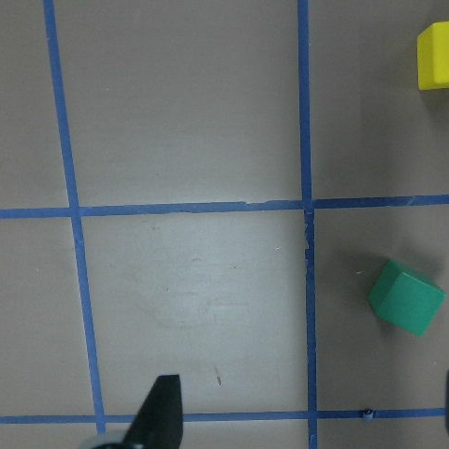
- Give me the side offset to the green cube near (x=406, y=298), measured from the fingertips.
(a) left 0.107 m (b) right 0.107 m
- (b) right 0.107 m
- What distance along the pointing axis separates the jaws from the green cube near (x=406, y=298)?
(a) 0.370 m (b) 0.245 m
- (b) 0.245 m
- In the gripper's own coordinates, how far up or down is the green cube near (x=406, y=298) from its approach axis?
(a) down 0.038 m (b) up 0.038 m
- (a) down 0.038 m
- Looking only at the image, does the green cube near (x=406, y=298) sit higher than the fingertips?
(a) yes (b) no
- (a) yes
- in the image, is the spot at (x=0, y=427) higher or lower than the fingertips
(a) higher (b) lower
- (b) lower
